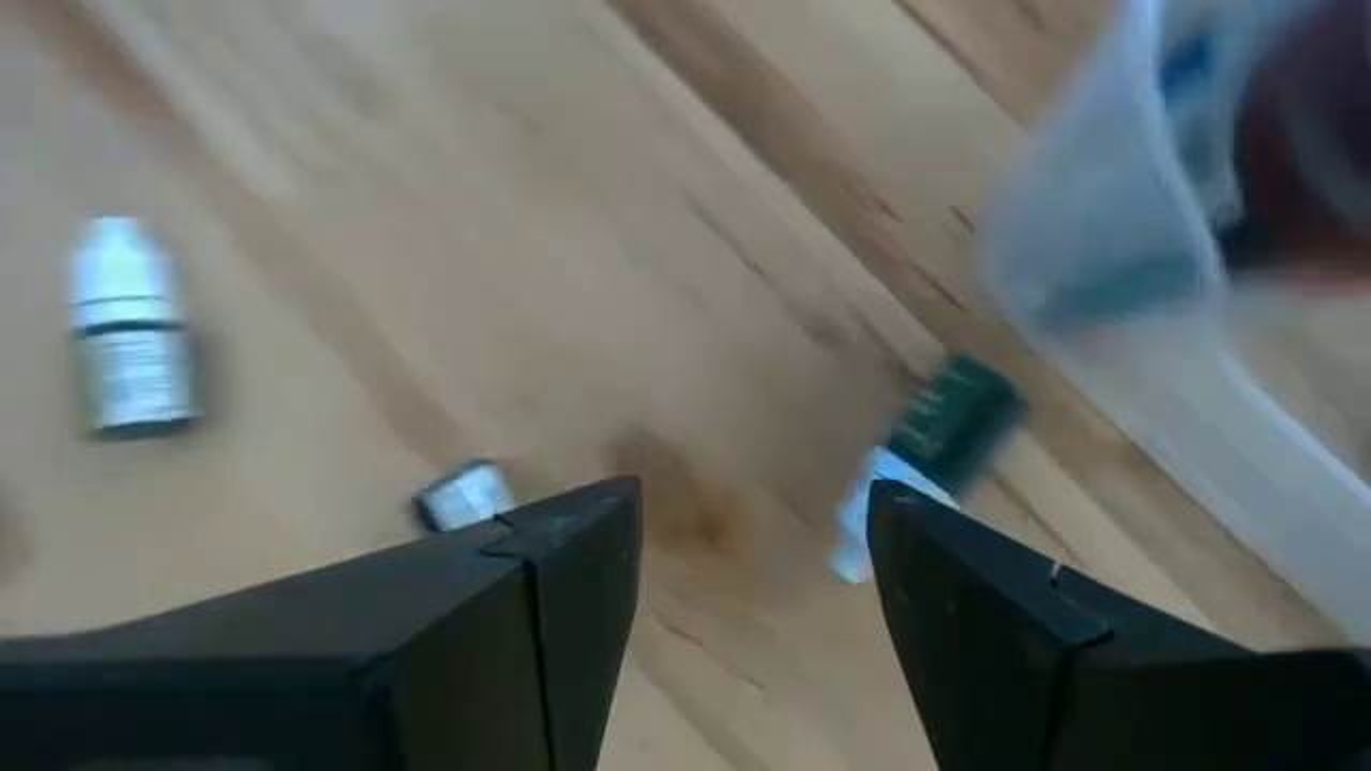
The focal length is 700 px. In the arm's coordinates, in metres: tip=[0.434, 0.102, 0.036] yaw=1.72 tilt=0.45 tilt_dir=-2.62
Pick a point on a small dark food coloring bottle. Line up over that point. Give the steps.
Small dark food coloring bottle: pixel (131, 333)
Spot straight below the gripper: (779, 484)
Offset right in the picture ≈ -0.136 m
Offset up in the picture ≈ 0.033 m
Picture right, in the arm's axes = (cos(yaw), sin(yaw)) = (cos(1.72), sin(1.72)) = (-0.149, 0.989)
Picture up, in the arm's axes = (-sin(yaw), cos(yaw)) = (-0.989, -0.149)
Move = offset right × picture right + offset up × picture up = -0.136 × (-0.149, 0.989) + 0.033 × (-0.989, -0.149) = (-0.012, -0.139) m
Target = tip + move = (0.434, 0.102) + (-0.012, -0.139) = (0.422, -0.037) m
Distance to move = √((-0.012)² + (-0.139)²) = 0.140 m
Lined up before the move (within 0.02 m)? 0.140 ≥ 0.02, so no
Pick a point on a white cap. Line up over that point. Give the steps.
White cap: pixel (121, 266)
Spot straight below the gripper: (779, 484)
Offset right in the picture ≈ -0.140 m
Offset up in the picture ≈ 0.047 m
Picture right, in the arm's axes = (cos(yaw), sin(yaw)) = (cos(1.72), sin(1.72)) = (-0.149, 0.989)
Picture up, in the arm's axes = (-sin(yaw), cos(yaw)) = (-0.989, -0.149)
Move = offset right × picture right + offset up × picture up = -0.140 × (-0.149, 0.989) + 0.047 × (-0.989, -0.149) = (-0.026, -0.145) m
Target = tip + move = (0.434, 0.102) + (-0.026, -0.145) = (0.408, -0.043) m
Distance to move = √((-0.026)² + (-0.145)²) = 0.147 m
Lined up before the move (within 0.02 m)? 0.147 ≥ 0.02, so no
